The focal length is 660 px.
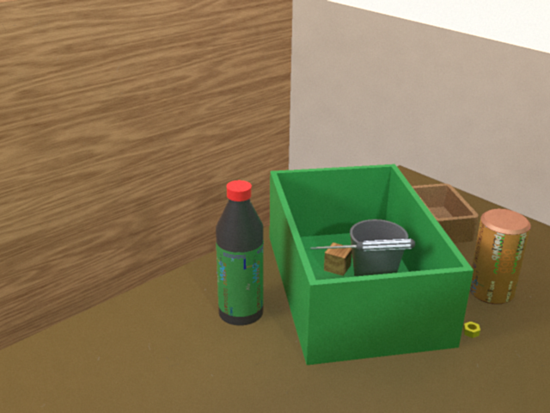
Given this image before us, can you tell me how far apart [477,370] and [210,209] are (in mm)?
794

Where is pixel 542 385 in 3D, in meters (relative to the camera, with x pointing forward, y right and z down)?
(0.781, 0.322, 0.215)

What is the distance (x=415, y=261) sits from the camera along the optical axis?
3.127 feet

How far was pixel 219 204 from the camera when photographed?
1.479m

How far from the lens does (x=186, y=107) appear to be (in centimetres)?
131.7

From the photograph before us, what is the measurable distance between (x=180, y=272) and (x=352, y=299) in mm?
313

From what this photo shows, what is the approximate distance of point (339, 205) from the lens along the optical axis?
1.051 m

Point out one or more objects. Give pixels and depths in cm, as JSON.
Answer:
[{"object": "screwdriver", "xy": [377, 245], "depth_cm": 87.5}, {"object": "nut", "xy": [471, 329], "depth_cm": 85.5}, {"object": "bottle", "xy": [240, 258], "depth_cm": 82.6}]

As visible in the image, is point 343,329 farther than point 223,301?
No

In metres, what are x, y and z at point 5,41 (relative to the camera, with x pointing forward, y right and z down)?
(1.031, -0.410, -0.251)

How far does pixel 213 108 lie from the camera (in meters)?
1.366

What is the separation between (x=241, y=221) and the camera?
811 mm

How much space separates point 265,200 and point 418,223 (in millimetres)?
691

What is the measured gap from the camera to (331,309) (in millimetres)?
775

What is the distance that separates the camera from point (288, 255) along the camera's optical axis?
0.893 m

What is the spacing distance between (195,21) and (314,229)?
47.9 centimetres

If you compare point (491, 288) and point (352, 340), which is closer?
point (352, 340)
